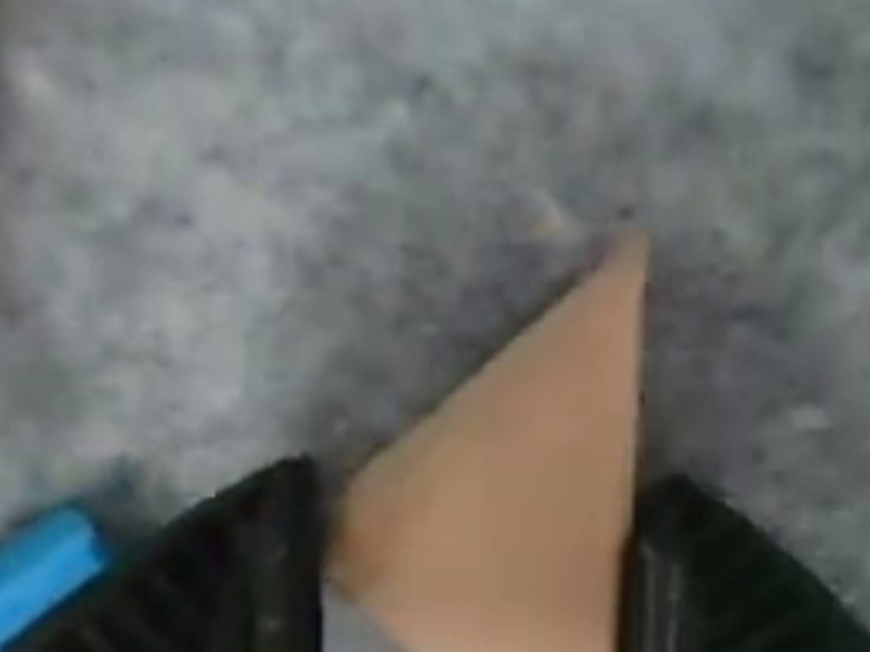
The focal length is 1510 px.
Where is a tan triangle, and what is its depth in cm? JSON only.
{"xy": [485, 532], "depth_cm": 11.5}
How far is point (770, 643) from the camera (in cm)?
10.5
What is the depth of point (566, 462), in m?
0.113
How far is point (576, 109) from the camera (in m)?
0.111
